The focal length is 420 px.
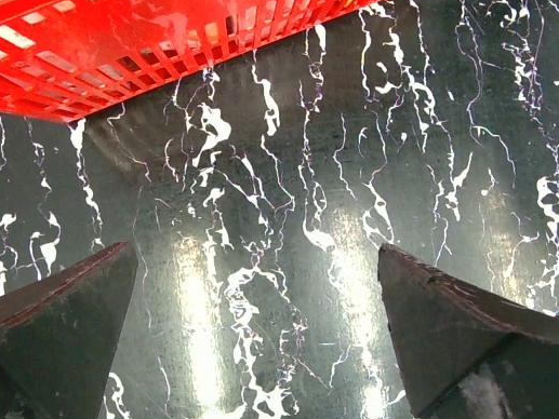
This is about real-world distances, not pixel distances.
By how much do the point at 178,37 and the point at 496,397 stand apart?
26.9 cm

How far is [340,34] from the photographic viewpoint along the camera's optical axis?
391 mm

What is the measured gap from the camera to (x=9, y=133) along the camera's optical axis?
370 mm

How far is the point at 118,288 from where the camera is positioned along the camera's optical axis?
5.18 inches

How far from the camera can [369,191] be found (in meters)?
0.390

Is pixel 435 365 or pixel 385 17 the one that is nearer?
pixel 435 365

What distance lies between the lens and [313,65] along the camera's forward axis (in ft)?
1.276

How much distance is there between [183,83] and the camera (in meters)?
0.381

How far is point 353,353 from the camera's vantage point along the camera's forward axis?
388mm

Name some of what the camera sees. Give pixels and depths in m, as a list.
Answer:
- red basket (129, 29): 0.235 m

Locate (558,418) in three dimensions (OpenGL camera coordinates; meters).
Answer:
(0.041, -0.031, -0.065)

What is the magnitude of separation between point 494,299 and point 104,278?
10.1 centimetres

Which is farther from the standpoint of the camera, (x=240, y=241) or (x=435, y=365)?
(x=240, y=241)

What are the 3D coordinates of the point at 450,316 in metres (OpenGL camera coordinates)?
(0.038, -0.024, -0.095)

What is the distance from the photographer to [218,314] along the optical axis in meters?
0.380

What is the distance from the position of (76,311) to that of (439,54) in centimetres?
39.6

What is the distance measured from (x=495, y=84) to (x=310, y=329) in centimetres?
28.6
